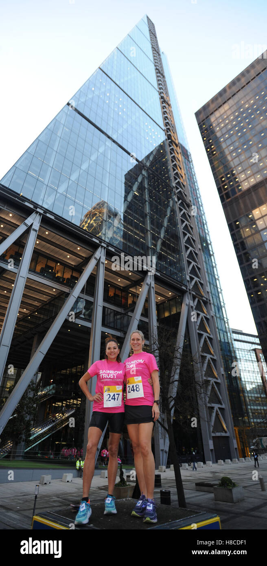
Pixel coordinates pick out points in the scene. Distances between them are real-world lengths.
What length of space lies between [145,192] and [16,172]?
21219 millimetres

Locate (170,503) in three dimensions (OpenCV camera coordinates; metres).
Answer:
(1.28, 7.59, 9.64)

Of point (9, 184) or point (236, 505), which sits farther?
point (9, 184)

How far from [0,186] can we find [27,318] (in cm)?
1586

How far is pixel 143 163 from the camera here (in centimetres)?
4422

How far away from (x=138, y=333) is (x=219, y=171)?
71.3m

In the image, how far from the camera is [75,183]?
1127 inches

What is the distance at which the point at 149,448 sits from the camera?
3.97 metres

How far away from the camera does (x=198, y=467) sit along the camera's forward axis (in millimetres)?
28875

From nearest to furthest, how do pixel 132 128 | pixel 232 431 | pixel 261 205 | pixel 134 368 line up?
pixel 134 368, pixel 232 431, pixel 132 128, pixel 261 205

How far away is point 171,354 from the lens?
15938 mm

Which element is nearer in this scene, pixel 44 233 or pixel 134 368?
pixel 134 368

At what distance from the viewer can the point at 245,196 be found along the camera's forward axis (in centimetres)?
6022

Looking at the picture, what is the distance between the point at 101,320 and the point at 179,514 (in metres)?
22.4

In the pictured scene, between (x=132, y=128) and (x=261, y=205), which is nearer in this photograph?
(x=132, y=128)

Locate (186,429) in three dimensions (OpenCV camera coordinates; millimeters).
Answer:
(3451, 9508, 18219)

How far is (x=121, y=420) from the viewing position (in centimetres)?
428

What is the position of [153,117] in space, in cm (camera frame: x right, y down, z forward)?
(406, -3339, 5644)

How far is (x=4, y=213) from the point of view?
2406 centimetres

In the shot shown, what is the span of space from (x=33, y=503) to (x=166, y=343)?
32.1 feet

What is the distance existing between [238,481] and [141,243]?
25310 millimetres

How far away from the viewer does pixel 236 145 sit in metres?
64.2

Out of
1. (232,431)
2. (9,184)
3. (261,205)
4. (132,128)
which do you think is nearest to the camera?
(9,184)
